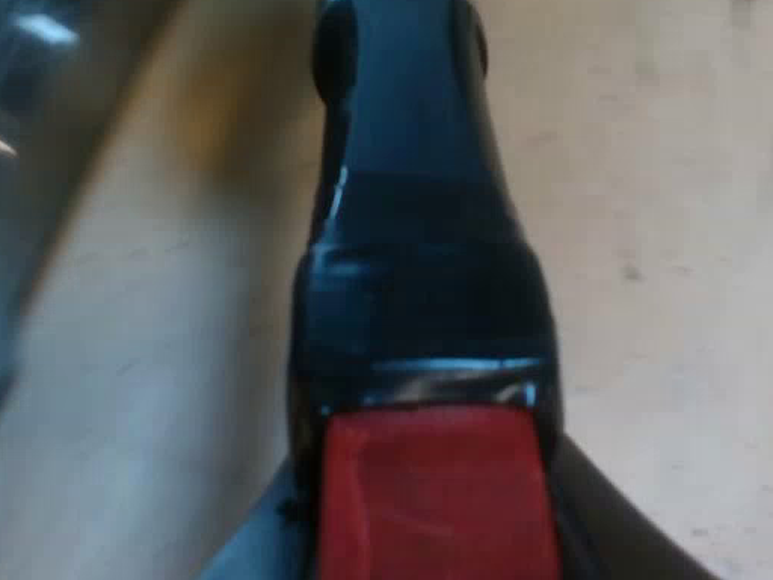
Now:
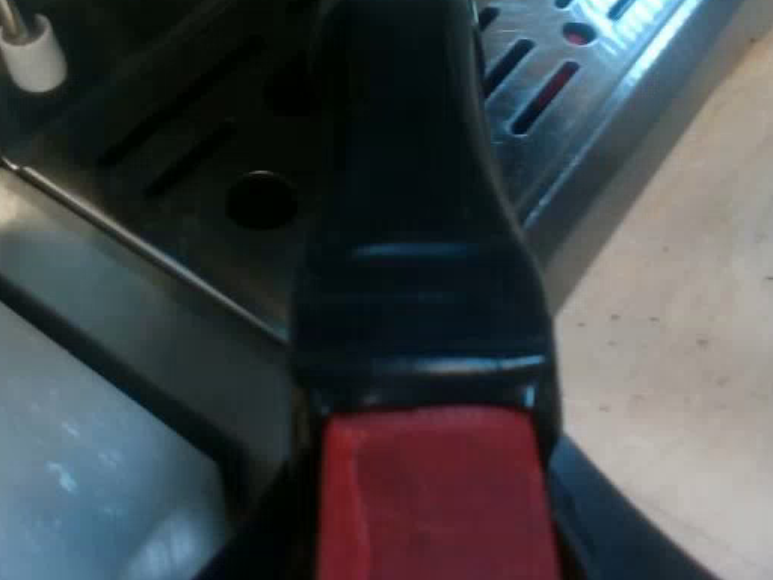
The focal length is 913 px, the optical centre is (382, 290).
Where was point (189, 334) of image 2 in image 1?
out of view
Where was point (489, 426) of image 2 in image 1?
moved
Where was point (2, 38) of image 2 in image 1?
out of view
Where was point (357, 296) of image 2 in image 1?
moved
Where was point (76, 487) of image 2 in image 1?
out of view
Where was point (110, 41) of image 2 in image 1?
out of view
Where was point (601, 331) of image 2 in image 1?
[122, 279]
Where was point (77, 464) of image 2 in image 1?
out of view
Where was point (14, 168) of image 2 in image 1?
out of view
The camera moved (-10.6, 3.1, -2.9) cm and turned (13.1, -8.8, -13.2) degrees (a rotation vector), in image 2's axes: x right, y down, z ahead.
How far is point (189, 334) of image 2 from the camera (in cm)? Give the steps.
Same point in image 1: out of view, so can't triangulate
Depth ≈ 21.6 cm
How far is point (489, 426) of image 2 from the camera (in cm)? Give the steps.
Same point in image 1: it moved, so can't triangulate
Depth ≈ 8.4 cm
